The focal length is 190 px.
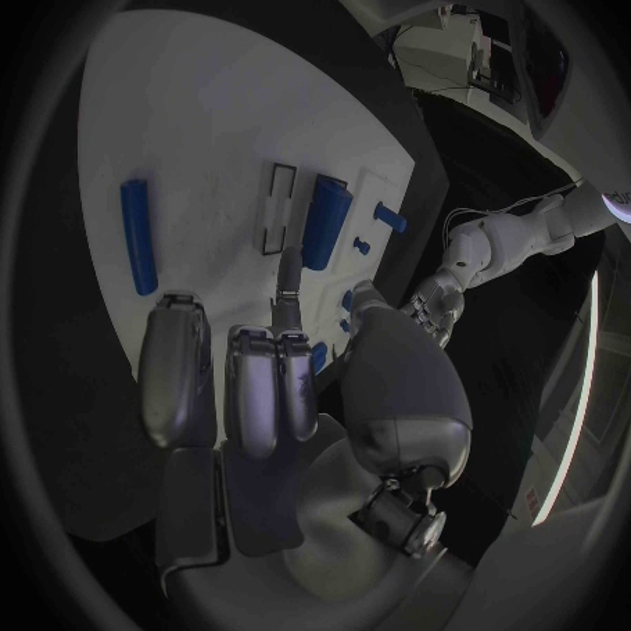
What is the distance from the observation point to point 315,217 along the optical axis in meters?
0.138

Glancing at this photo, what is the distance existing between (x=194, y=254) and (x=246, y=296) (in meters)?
0.060

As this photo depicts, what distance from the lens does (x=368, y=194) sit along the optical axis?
20.1 centimetres

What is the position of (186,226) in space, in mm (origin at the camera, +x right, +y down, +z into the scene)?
(-81, -44, 96)

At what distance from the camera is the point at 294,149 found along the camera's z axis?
0.119 meters

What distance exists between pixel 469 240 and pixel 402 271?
0.707 ft

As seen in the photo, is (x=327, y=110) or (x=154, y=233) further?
(x=327, y=110)

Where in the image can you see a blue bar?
(136,235)

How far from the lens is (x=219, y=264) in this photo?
12.8cm

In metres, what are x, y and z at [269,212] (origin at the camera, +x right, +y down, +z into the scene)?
(-0.033, -0.060, 0.126)

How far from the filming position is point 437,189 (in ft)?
1.399

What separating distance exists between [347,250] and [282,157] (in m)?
0.135

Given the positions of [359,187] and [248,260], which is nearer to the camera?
[248,260]

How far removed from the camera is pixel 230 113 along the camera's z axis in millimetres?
78

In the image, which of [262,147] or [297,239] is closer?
[262,147]

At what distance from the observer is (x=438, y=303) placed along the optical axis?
1.065 ft

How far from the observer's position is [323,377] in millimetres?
466

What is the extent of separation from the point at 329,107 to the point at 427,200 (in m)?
0.419
